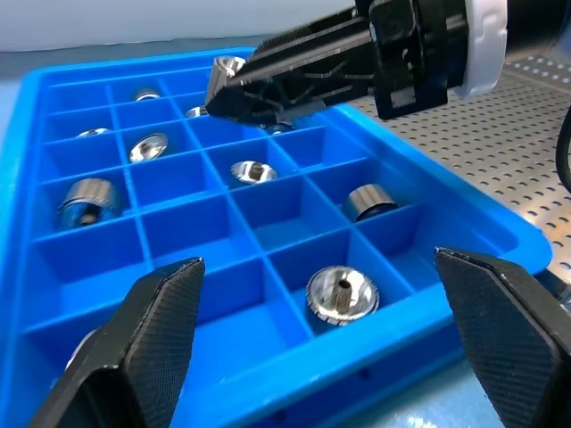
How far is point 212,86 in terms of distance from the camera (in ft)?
0.558

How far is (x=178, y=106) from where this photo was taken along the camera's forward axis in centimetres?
28.2

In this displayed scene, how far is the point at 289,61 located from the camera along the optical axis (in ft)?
0.485

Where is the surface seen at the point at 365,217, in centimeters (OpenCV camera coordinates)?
(4.7, 0.0, 20.8)

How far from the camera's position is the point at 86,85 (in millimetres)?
289

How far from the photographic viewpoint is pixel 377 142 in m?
0.226

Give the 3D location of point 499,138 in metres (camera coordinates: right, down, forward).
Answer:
(0.234, -0.087, 0.381)

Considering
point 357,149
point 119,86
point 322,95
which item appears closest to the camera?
point 322,95

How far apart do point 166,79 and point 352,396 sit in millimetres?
293

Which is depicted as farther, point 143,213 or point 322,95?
point 143,213

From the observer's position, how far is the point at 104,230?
7.24 inches

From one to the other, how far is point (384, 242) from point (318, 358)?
0.110 m

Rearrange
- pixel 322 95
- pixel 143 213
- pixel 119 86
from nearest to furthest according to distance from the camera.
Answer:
pixel 322 95
pixel 143 213
pixel 119 86

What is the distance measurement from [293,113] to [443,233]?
0.104 m

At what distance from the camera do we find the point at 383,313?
0.416ft

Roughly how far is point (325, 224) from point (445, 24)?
0.120 meters

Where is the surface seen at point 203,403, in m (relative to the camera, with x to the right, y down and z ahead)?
(-0.024, 0.054, 0.101)

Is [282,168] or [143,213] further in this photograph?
[282,168]

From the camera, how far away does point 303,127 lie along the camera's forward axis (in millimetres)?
298

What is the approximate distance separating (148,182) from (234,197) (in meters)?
0.064

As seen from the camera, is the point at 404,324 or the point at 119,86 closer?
the point at 404,324

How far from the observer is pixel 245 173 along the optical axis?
244mm
